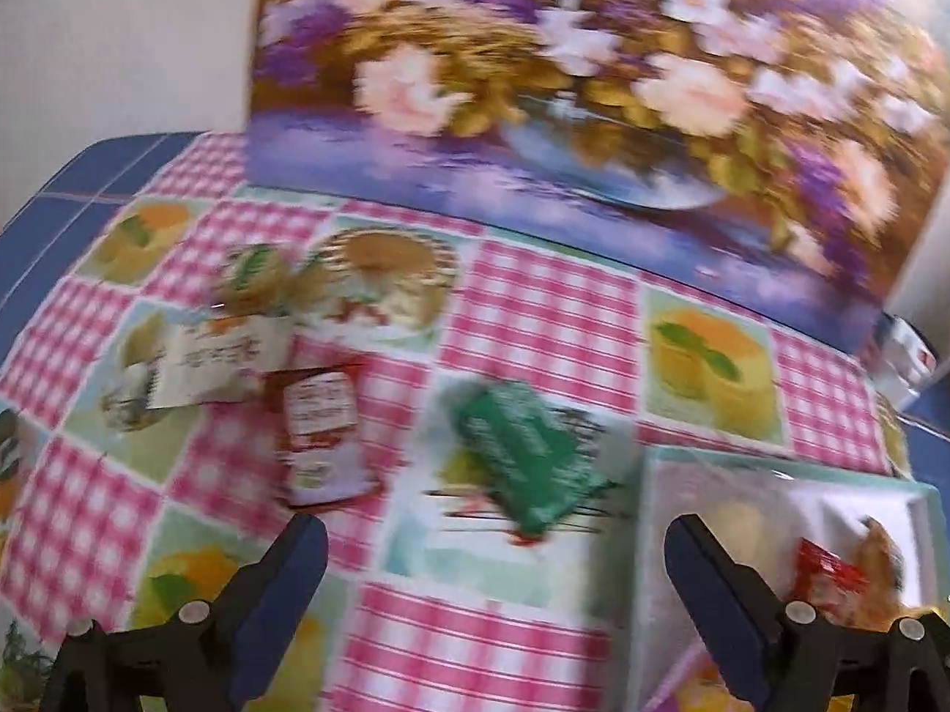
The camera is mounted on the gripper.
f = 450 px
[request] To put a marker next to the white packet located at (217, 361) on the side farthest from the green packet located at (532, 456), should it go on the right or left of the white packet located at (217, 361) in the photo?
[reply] left
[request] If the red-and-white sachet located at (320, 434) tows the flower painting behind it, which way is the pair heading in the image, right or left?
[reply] left
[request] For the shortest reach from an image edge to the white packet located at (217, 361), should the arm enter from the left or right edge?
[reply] left
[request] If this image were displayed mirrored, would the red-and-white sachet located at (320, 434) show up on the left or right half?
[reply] right
